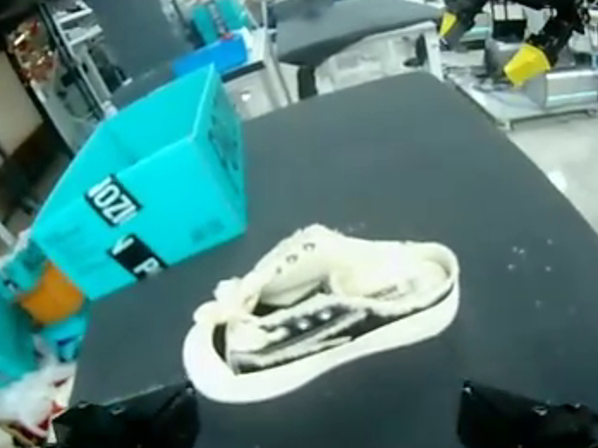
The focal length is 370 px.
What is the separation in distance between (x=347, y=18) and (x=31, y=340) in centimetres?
208.4

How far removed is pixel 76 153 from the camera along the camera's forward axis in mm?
3298

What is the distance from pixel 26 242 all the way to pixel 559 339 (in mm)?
1701

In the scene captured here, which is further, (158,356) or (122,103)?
(122,103)

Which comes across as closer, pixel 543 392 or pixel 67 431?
pixel 67 431

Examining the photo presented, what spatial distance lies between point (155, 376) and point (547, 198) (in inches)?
19.79

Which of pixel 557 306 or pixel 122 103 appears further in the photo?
pixel 122 103

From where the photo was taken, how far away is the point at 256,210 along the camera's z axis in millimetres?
520

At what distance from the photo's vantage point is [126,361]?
39.3 cm

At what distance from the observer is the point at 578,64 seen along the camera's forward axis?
1468 millimetres

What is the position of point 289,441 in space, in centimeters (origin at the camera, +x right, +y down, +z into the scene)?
(-1.1, 18.2, 26.6)

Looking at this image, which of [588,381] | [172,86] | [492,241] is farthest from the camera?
[172,86]

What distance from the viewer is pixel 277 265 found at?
0.996ft

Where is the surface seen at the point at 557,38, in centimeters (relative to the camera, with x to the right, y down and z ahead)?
(20.1, -15.8, 20.9)

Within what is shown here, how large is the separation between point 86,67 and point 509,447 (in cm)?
400.2

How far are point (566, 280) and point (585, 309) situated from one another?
0.123 feet

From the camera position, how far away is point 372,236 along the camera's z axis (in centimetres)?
40.9

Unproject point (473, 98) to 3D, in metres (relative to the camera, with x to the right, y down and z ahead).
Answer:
(1.009, -0.769, 1.889)

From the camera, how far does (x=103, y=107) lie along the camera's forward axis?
3102mm

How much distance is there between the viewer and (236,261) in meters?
0.45

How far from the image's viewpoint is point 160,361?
1.231 ft

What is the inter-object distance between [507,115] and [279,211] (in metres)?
1.71

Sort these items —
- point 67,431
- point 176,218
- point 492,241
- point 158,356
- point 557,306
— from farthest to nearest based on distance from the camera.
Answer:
point 176,218 > point 158,356 > point 492,241 > point 557,306 > point 67,431
